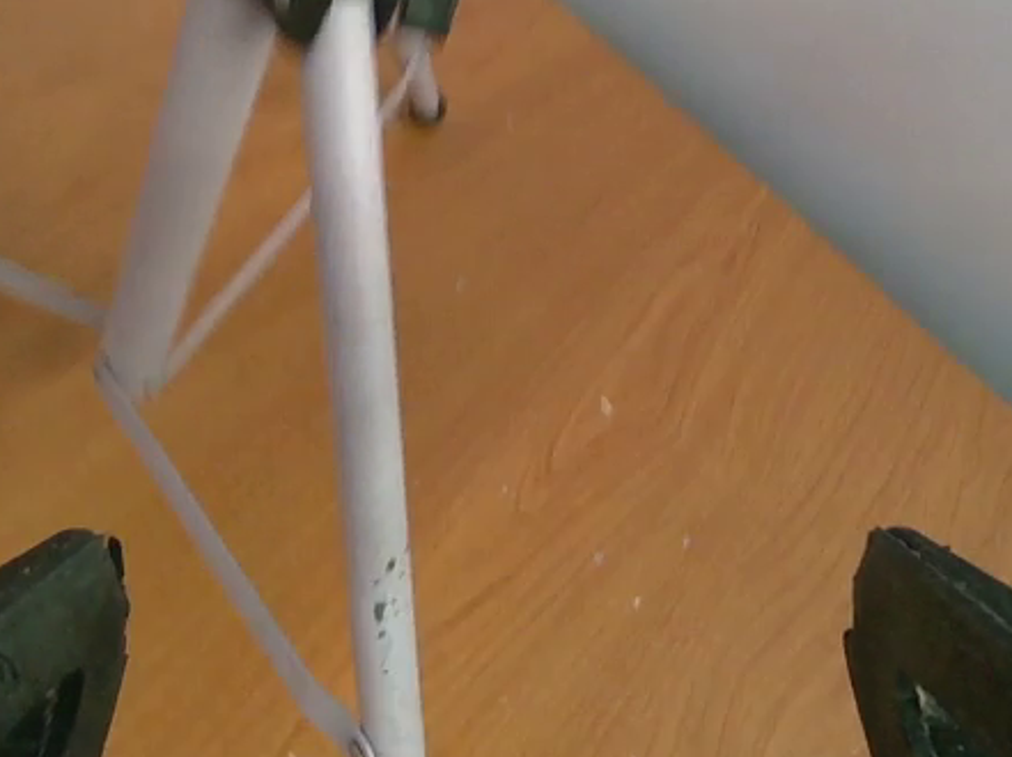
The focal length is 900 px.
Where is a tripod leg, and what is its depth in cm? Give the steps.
Position in the image: (345, 134)
Opposite edges: (334, 398), (398, 393)
Size in the image = sqrt((398 - 334)^2 + (398 - 393)^2) = 64 px
Real size ≈ 1.2 cm
Depth = focal length * real size / size in the image = 900 * 1.2 / 64 = 16.9 cm
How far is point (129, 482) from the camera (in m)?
0.310
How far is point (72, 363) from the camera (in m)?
0.326
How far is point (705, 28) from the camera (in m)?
0.617
